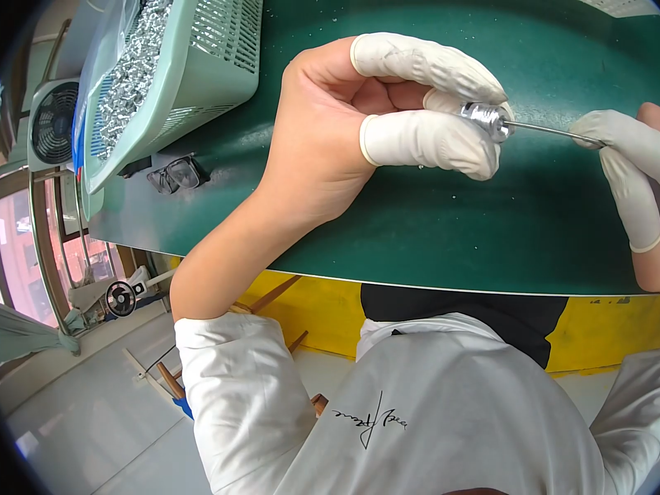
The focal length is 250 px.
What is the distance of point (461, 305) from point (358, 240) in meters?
0.308

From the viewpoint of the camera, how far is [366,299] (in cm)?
50.3

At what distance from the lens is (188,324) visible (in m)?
0.254

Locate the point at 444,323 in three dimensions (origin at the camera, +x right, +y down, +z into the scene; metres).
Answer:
(0.200, 0.135, 0.399)

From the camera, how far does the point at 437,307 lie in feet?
1.348

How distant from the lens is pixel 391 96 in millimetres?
106

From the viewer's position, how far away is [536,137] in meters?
0.112

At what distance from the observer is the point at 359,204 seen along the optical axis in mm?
184

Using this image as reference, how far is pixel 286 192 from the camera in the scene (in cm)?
11.9

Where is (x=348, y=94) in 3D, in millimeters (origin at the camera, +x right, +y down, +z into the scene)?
(7, -72, 103)

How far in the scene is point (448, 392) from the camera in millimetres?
249

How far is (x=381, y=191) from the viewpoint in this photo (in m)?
0.175

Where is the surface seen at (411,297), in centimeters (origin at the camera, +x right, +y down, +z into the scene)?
(14.2, 8.9, 42.2)
